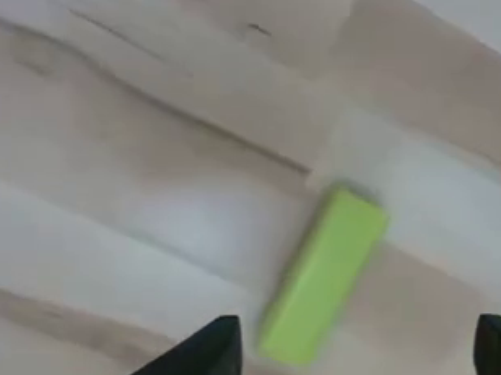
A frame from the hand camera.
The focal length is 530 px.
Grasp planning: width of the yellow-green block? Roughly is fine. 3 cm.
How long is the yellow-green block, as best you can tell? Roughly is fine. 8 cm.
